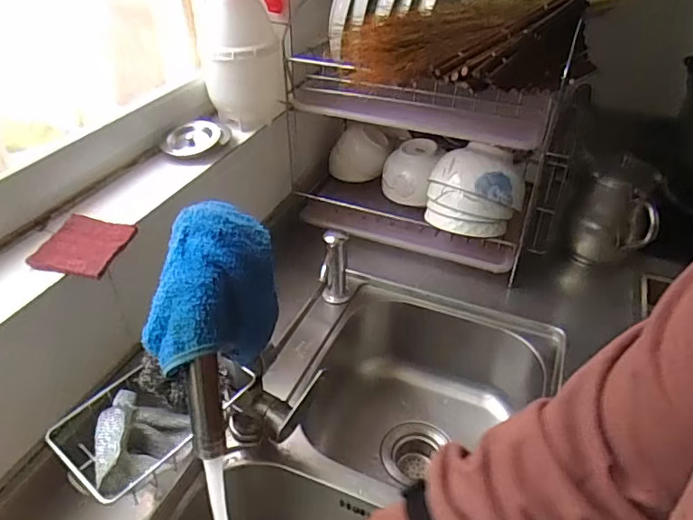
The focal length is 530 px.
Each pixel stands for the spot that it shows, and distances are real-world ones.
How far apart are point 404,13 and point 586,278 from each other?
514mm

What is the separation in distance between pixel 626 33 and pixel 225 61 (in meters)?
0.74

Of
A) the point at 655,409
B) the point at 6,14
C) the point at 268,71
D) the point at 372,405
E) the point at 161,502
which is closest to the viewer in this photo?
the point at 655,409

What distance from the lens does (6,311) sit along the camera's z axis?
0.50 meters

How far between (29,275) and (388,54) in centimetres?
47.3

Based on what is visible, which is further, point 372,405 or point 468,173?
point 372,405

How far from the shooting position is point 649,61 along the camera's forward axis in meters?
1.03

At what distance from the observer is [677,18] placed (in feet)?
3.24

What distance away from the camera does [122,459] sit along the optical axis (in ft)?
1.61

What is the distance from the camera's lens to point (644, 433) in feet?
1.02

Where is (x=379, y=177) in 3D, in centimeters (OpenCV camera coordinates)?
(6.1, -15.3, 98.3)

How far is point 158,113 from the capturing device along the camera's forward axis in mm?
758

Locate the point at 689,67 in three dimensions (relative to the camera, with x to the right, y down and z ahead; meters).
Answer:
(0.572, -0.322, 0.904)

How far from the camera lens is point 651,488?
31.6 cm

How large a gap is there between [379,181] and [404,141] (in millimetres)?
86

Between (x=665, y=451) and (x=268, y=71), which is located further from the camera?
(x=268, y=71)

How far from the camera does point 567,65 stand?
65.4 centimetres

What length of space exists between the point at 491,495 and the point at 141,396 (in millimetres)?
356

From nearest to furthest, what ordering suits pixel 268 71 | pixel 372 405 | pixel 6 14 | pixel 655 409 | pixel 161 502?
1. pixel 655 409
2. pixel 161 502
3. pixel 268 71
4. pixel 372 405
5. pixel 6 14

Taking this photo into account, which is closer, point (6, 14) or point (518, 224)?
point (518, 224)

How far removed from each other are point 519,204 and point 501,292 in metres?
0.14

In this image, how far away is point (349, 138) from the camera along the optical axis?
93.6 cm

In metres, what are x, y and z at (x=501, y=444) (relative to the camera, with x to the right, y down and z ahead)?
(0.106, 0.127, 0.372)
